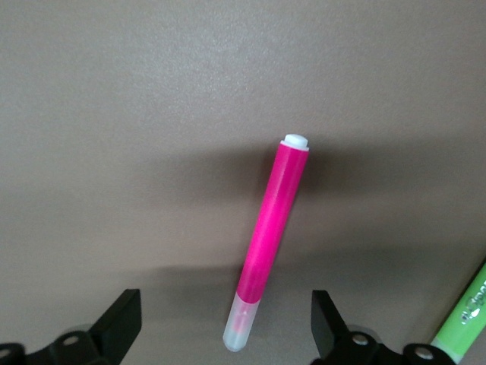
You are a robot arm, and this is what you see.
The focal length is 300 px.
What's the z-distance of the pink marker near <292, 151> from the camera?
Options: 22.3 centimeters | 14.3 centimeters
14.3 centimeters

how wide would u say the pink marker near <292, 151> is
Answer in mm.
14 millimeters

